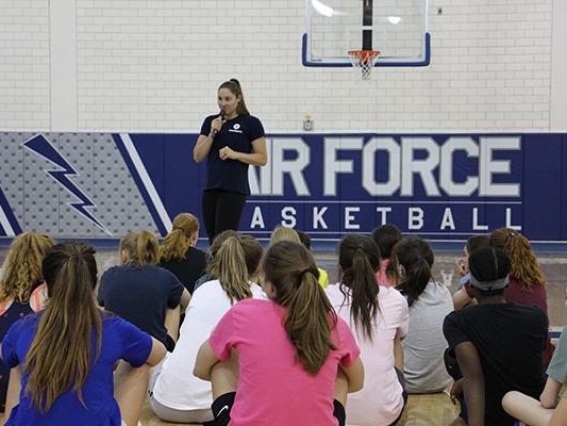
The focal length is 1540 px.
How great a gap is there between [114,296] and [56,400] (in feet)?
10.1

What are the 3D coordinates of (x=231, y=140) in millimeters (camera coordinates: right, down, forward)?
(-401, -561, 11839)

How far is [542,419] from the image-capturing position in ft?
17.0

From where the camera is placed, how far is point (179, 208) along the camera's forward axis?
787 inches

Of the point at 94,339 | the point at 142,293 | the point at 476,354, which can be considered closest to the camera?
the point at 94,339

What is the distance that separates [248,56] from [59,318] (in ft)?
49.7

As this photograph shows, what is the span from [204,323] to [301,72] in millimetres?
12841

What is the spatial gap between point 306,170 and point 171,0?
278 cm

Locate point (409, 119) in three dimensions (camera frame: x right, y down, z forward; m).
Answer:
(1.59, -1.18, 19.54)

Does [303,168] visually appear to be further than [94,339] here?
Yes

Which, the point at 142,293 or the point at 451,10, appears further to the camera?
the point at 451,10

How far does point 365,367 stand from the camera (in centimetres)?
660

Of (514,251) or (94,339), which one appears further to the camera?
(514,251)

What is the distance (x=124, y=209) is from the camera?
1997 cm

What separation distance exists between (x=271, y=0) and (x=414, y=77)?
206cm

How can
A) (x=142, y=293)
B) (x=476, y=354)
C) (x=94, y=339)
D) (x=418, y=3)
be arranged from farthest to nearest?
(x=418, y=3)
(x=142, y=293)
(x=476, y=354)
(x=94, y=339)

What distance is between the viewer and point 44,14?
1986cm

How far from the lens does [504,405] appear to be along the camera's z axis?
5.63 meters

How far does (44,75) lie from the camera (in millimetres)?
20008

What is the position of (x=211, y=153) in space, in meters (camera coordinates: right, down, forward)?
(-0.56, -0.46, 11.87)

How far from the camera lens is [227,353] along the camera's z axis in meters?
5.07

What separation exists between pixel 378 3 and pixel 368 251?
11817 millimetres

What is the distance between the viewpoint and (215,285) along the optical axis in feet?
23.1
